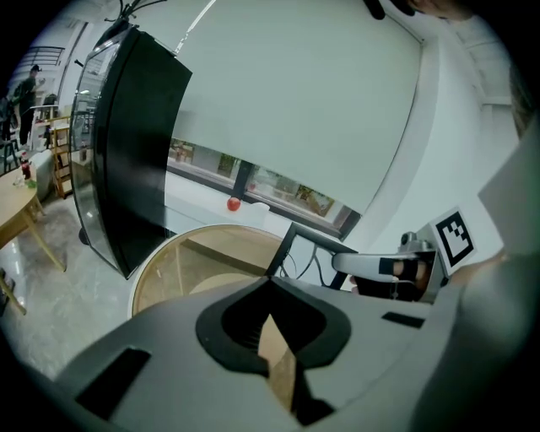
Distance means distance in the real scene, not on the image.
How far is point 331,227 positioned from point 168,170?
145.0 centimetres

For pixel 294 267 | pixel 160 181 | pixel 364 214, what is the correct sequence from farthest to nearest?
1. pixel 364 214
2. pixel 160 181
3. pixel 294 267

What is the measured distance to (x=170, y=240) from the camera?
0.325m

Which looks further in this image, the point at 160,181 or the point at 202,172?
the point at 202,172

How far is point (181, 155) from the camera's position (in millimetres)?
911

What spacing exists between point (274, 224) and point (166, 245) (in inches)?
23.95

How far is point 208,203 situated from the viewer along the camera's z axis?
2.339 feet

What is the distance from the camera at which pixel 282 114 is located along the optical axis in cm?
60.2

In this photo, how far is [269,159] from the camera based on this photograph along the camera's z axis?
71.2 cm

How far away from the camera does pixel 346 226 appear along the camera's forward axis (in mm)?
983

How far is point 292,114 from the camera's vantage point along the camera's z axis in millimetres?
599

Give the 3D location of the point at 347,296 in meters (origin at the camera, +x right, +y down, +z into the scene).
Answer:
(0.046, 0.049, 0.062)

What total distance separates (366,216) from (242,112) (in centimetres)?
108.7

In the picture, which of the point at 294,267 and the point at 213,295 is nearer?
the point at 213,295

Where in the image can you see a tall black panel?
(139, 151)

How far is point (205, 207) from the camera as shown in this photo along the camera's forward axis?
0.665 meters

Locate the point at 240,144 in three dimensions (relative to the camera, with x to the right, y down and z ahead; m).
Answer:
(-0.173, -0.420, 0.685)

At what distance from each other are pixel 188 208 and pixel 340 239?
1.152 m
